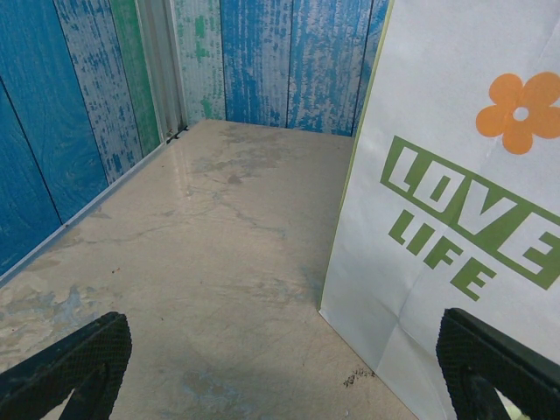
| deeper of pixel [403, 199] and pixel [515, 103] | Pixel [403, 199]. |
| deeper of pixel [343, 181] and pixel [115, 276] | Pixel [343, 181]. |
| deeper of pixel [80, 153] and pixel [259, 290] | Pixel [80, 153]. |
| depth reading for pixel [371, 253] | 0.173 m. |
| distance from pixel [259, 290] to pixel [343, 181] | 0.175 m. |
